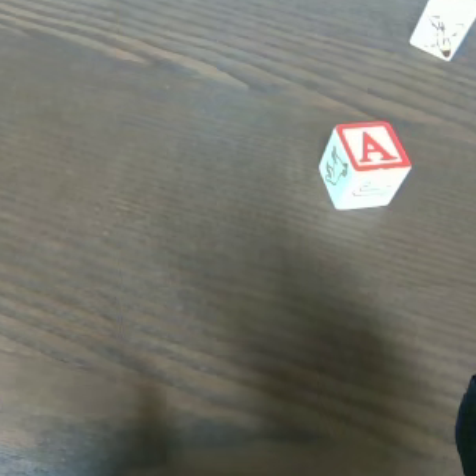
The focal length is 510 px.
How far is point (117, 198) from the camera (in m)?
0.24
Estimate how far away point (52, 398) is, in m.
0.19
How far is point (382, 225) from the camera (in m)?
0.25
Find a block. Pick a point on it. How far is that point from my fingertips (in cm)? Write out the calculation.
Where the fingertips would meet: at (215, 400), depth: about 9.5 cm
Block: at (365, 168), depth: about 23.0 cm
Ahead = object depth - fingertip depth = 23.0 - 9.5 = 13.5 cm
Right of the fingertips: about 6.6 cm
Down from the fingertips: about -5.7 cm
Straight-line distance = sqrt(ahead^2 + right^2 + down^2) = sqrt(13.5^2 + 6.6^2 + (-5.7)^2) = 16.1 cm
